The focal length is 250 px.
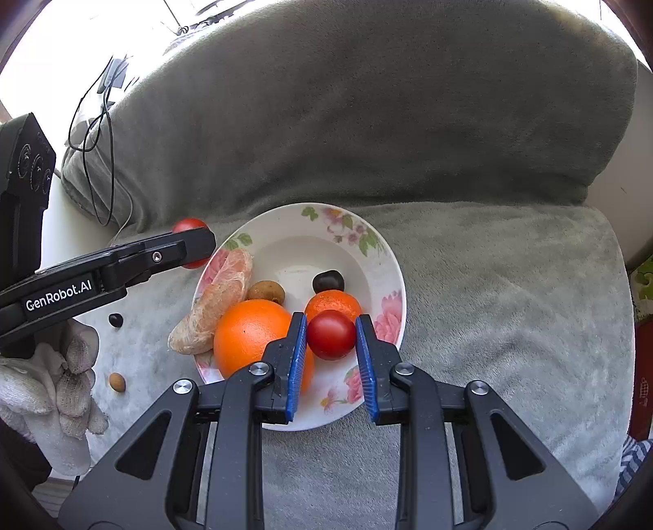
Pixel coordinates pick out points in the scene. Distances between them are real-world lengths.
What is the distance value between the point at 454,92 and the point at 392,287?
0.146m

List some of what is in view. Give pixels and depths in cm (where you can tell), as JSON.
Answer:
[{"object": "big orange", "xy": [253, 334], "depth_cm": 13.6}, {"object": "small red tomato", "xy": [332, 338], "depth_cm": 10.8}, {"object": "mandarin", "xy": [333, 304]}, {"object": "dark round fruit", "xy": [329, 281], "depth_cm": 18.4}, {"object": "small brown fruit", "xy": [266, 292], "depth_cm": 18.7}, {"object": "brown nut", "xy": [117, 382]}]

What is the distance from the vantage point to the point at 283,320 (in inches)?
5.92

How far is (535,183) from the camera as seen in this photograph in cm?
17.1

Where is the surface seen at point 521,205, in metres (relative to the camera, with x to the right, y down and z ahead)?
(0.183, -0.049, 0.183)

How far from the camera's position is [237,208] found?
29.7cm

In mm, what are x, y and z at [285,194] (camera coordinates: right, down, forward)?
(-46, -68, 263)

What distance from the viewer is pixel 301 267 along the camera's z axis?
0.701 feet

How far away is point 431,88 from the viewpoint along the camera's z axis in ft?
0.445

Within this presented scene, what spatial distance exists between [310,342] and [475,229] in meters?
0.164

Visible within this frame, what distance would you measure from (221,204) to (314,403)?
261 millimetres

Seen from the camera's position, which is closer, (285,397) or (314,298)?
(285,397)

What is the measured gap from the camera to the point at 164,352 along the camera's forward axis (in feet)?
0.730

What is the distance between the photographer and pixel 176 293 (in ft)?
0.834

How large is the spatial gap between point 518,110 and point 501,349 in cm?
17.8

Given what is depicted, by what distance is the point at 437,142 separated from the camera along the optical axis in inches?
6.84

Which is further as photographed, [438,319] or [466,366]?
[438,319]
